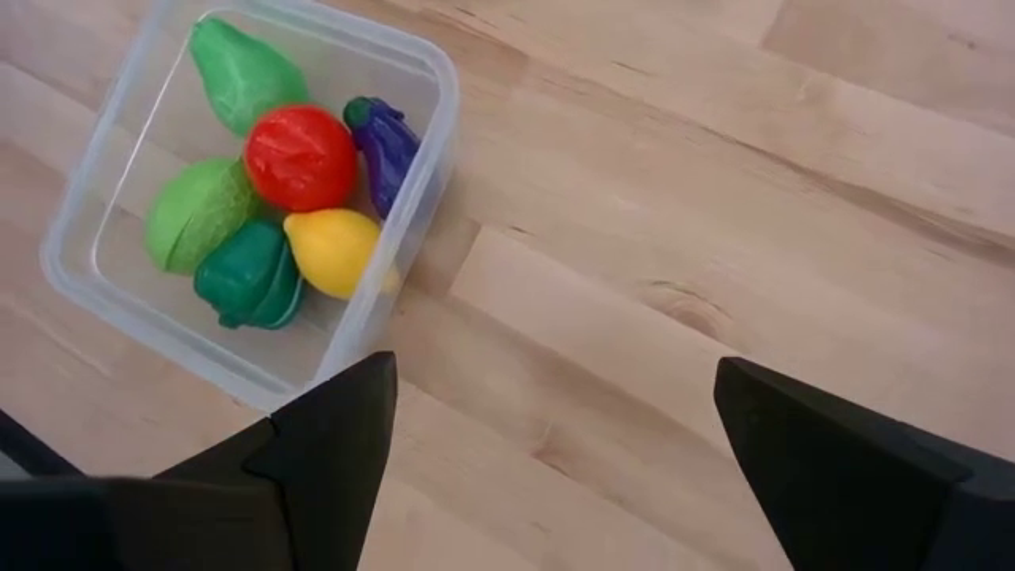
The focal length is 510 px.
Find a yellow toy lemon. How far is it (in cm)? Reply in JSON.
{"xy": [333, 235], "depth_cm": 24.5}
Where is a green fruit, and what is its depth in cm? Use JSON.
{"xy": [206, 200], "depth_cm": 25.6}
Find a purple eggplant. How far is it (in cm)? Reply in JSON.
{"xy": [386, 140], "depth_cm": 25.4}
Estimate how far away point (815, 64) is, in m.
0.248
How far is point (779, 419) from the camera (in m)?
0.088
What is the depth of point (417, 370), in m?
0.272
